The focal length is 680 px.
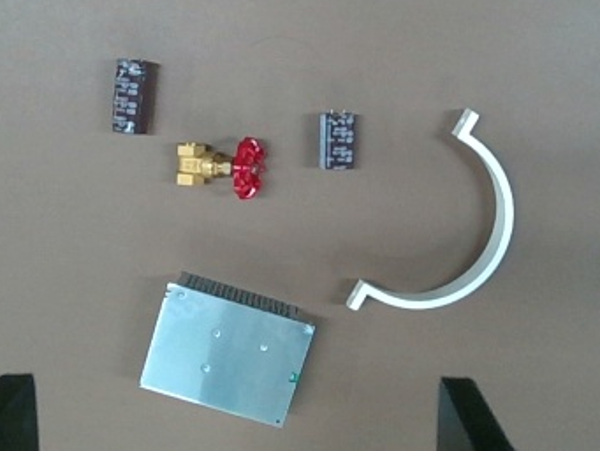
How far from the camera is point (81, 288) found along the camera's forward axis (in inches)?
24.31

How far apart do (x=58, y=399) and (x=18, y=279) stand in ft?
0.389

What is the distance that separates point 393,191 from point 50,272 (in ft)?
1.034

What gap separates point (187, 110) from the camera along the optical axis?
0.583 m

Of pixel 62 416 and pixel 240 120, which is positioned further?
pixel 62 416

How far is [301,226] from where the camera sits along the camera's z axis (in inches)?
23.93

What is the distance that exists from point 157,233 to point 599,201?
0.391 meters

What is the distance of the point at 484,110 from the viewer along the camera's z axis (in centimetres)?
58.7

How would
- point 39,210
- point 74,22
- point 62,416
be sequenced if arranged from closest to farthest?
point 74,22, point 39,210, point 62,416

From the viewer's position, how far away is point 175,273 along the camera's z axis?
0.616 meters

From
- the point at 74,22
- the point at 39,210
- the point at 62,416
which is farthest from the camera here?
the point at 62,416

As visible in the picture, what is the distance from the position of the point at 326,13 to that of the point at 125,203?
0.791 feet

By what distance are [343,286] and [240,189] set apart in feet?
0.449

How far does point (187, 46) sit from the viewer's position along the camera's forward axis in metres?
0.570

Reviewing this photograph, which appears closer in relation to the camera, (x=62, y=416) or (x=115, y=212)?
(x=115, y=212)

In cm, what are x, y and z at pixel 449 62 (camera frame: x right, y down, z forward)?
(12.8, -14.0, 57.7)

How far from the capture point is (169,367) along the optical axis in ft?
1.952

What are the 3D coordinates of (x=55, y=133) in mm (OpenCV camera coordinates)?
(-214, -81, 585)

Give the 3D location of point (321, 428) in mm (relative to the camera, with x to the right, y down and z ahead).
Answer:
(19, 186, 652)

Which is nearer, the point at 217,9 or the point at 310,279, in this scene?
the point at 217,9

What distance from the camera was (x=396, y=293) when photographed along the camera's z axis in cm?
62.0

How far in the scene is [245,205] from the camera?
0.603 meters
